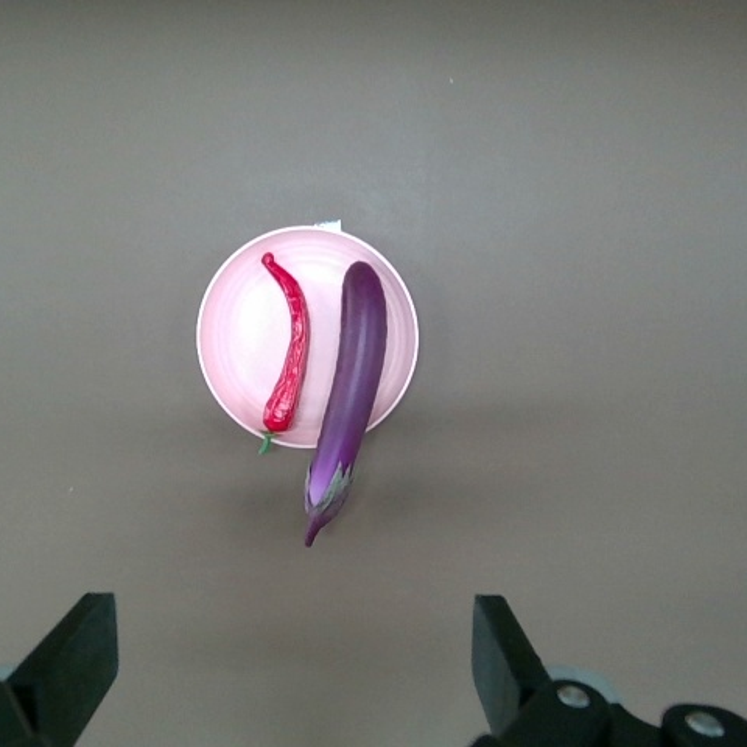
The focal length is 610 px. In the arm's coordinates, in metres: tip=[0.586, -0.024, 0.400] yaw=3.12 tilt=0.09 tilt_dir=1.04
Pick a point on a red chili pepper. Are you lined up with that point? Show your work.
Red chili pepper: at (279, 411)
Where the gripper would land: (339, 391)
Offset right in the image ~ -0.056 m
Offset up in the image ~ -0.027 m
Image right, in the arm's axes = (cos(yaw), sin(yaw)) = (cos(3.12), sin(3.12)) = (-1.000, 0.022)
Image up, in the arm's axes = (-sin(yaw), cos(yaw)) = (-0.022, -1.000)
Move = offset right * image right + offset up * image up = -0.056 * (-1.000, 0.022) + (-0.027) * (-0.022, -1.000) = (0.057, 0.026) m
Target = tip + move = (0.586, -0.024) + (0.057, 0.026) = (0.643, 0.002) m
Length of the move = sqrt(0.057**2 + 0.026**2) = 0.063 m
Lined up (within 0.02 m)? 0.063 >= 0.02, so no
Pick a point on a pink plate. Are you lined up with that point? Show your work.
Pink plate: at (241, 338)
Where the gripper would land: (339, 391)
Offset right in the image ~ -0.091 m
Offset up in the image ~ 0.037 m
Image right, in the arm's axes = (cos(yaw), sin(yaw)) = (cos(3.12), sin(3.12)) = (-1.000, 0.022)
Image up, in the arm's axes = (-sin(yaw), cos(yaw)) = (-0.022, -1.000)
Move = offset right * image right + offset up * image up = -0.091 * (-1.000, 0.022) + 0.037 * (-0.022, -1.000) = (0.090, -0.039) m
Target = tip + move = (0.586, -0.024) + (0.090, -0.039) = (0.676, -0.063) m
Length of the move = sqrt(0.090**2 + (-0.039)**2) = 0.098 m
Lined up (within 0.02 m)? 0.098 >= 0.02, so no
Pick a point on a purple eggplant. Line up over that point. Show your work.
Purple eggplant: at (363, 299)
Where the gripper would land: (339, 391)
Offset right in the image ~ 0.019 m
Offset up in the image ~ 0.072 m
Image right, in the arm's axes = (cos(yaw), sin(yaw)) = (cos(3.12), sin(3.12)) = (-1.000, 0.022)
Image up, in the arm's axes = (-sin(yaw), cos(yaw)) = (-0.022, -1.000)
Move = offset right * image right + offset up * image up = 0.019 * (-1.000, 0.022) + 0.072 * (-0.022, -1.000) = (-0.021, -0.072) m
Target = tip + move = (0.586, -0.024) + (-0.021, -0.072) = (0.565, -0.096) m
Length of the move = sqrt((-0.021)**2 + (-0.072)**2) = 0.075 m
Lined up already (within 0.02 m)? 0.075 >= 0.02, so no
